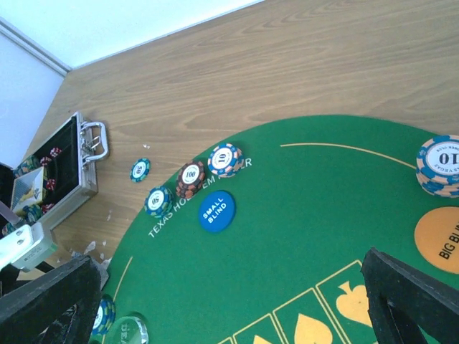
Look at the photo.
The orange token on the left side of the tool? Reply YES or NO.
Answer: NO
Along the viewing direction, how far away is the orange token? Measure in inches. Roughly is fine.
Answer: Around 8 inches
